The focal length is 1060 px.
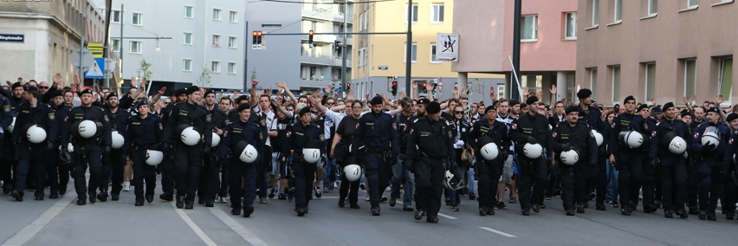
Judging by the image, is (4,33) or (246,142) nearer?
(246,142)

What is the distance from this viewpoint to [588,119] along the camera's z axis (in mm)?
17126

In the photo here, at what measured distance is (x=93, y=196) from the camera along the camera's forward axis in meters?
15.3

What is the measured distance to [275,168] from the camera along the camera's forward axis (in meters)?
18.2

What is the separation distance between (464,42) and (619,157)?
33.2 meters

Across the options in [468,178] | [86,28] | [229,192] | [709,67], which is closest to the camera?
[229,192]

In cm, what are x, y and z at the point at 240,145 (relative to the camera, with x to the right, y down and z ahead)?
(-175, 30, 1448)

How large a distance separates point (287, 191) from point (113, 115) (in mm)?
3282

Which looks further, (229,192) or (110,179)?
(110,179)

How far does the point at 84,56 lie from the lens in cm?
2577

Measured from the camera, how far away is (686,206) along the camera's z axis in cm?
1801

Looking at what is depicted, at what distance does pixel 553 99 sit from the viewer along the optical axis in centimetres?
2938

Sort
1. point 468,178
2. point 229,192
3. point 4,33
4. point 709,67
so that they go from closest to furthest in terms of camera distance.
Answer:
point 229,192 → point 468,178 → point 709,67 → point 4,33

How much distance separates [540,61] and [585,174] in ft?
92.0

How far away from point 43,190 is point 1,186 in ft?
7.92

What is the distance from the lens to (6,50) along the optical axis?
115 ft

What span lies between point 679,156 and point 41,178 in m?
9.43

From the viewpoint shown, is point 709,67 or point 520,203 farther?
point 709,67

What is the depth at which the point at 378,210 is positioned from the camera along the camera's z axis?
49.5 ft

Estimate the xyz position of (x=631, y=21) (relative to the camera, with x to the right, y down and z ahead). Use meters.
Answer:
(7.69, -2.99, 31.31)

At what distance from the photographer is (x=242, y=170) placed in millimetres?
14602

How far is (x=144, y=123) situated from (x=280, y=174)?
2.80 metres

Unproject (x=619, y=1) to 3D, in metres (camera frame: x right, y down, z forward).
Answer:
(7.73, -3.75, 32.86)
